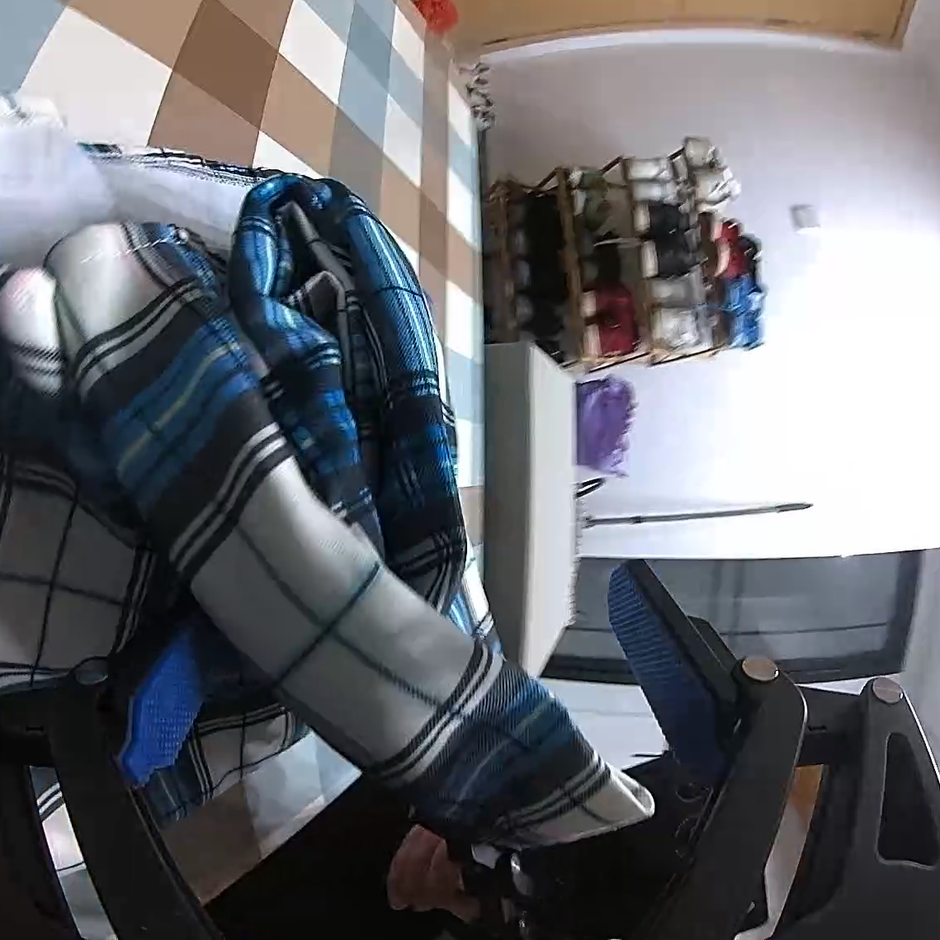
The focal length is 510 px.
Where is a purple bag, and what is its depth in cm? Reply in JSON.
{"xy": [605, 405], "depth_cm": 138.9}
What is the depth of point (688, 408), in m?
1.46
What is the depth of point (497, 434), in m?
0.59
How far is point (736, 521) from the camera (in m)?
1.38
